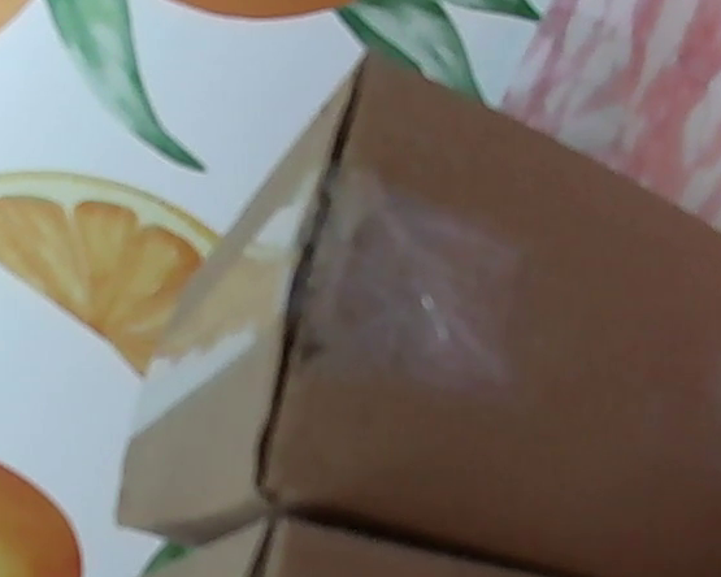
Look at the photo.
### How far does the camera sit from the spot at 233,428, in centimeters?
Approx. 23.0 centimeters

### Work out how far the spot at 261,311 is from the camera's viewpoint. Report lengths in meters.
Approx. 0.234 meters

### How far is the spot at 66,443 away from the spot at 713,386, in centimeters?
Approx. 59.5 centimeters

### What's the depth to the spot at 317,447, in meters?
Approx. 0.204 meters

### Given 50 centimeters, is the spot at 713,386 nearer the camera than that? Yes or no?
Yes

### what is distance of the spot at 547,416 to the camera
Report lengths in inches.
Approx. 9.1 inches

